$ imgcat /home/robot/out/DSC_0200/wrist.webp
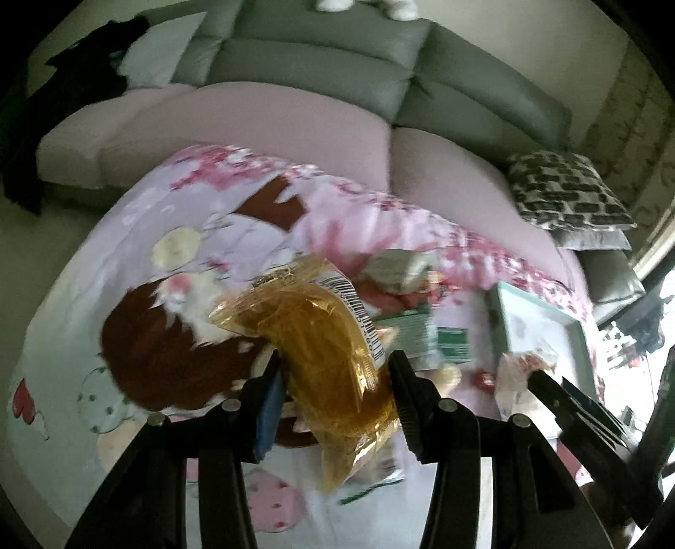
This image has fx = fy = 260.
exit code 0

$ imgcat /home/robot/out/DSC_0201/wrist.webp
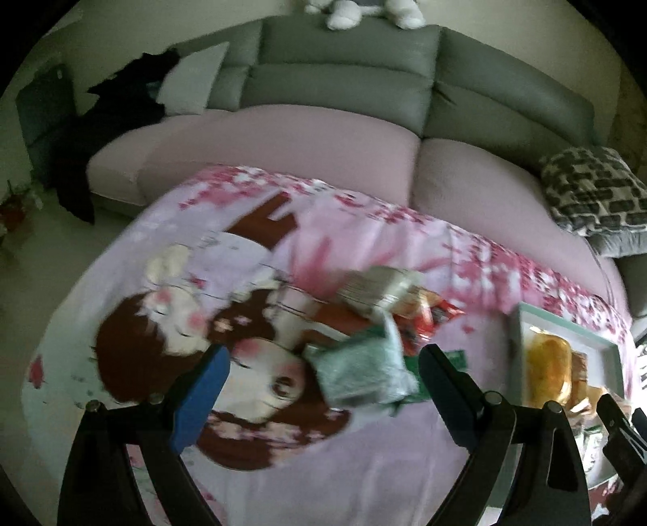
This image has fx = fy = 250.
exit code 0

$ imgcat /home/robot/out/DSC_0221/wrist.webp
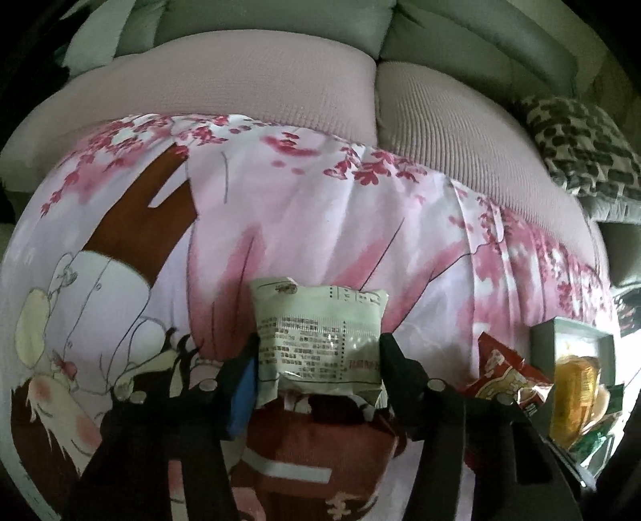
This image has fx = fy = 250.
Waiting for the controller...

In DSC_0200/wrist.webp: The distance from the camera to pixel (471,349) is 28.8 cm.
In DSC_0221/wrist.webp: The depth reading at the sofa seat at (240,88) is 24.8 cm.
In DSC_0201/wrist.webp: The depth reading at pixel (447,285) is 27.2 cm.
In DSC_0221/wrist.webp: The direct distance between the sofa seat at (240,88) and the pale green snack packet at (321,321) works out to 32.4 cm.
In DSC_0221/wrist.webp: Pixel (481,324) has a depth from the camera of 15.5 cm.
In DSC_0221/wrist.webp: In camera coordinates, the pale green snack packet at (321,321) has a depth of 10.7 cm.
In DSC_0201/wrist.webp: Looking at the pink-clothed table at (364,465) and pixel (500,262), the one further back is pixel (500,262).
